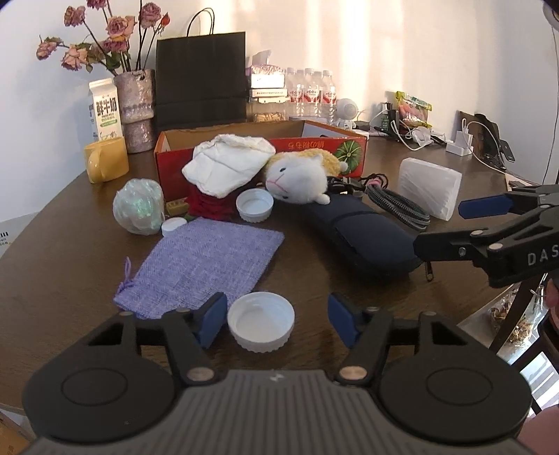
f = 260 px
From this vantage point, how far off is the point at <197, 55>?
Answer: The depth is 56.7 cm.
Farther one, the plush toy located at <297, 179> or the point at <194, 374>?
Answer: The plush toy located at <297, 179> is farther.
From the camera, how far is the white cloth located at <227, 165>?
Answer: Around 28.8 cm.
